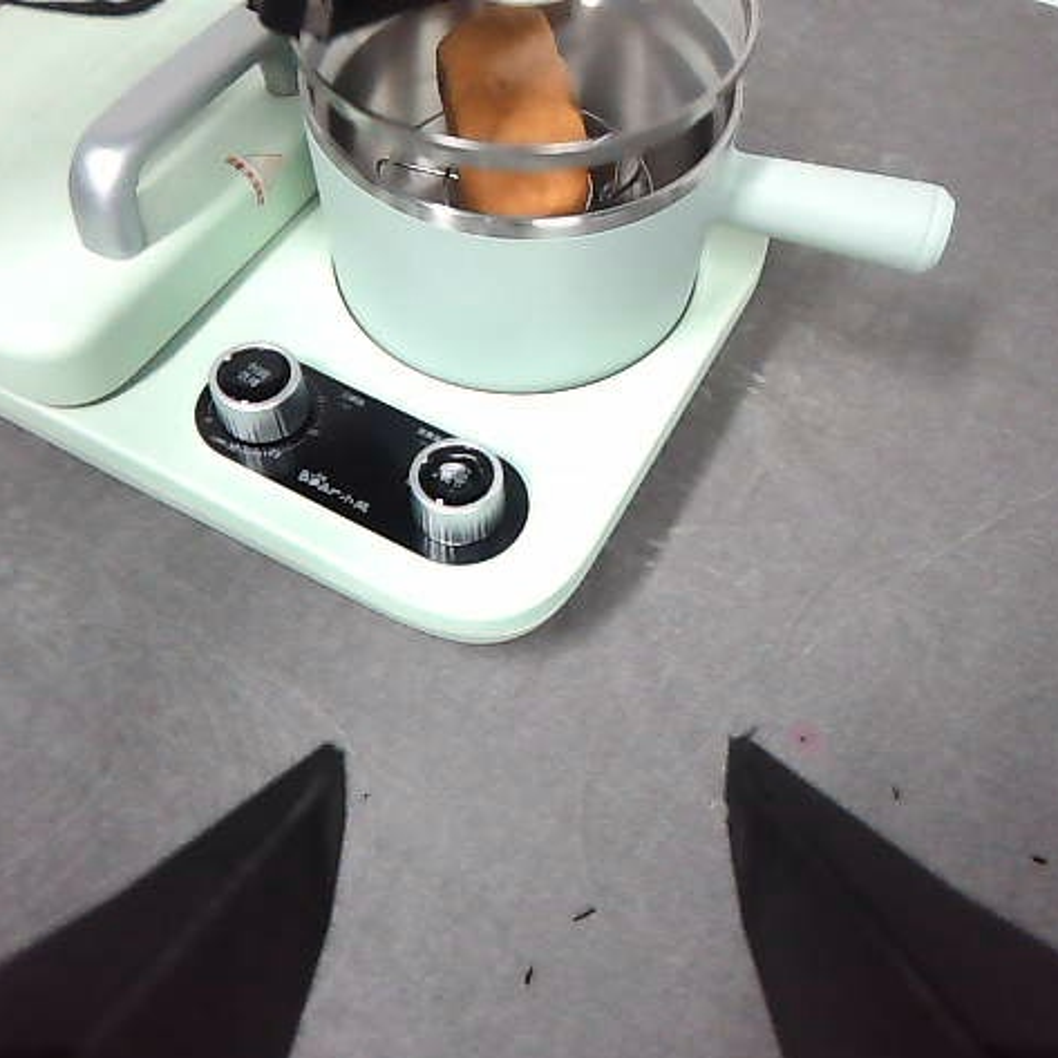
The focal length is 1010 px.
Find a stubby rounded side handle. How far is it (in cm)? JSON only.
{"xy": [889, 222], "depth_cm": 36.0}
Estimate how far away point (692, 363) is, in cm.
40.4
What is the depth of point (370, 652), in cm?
39.3
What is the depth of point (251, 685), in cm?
38.4
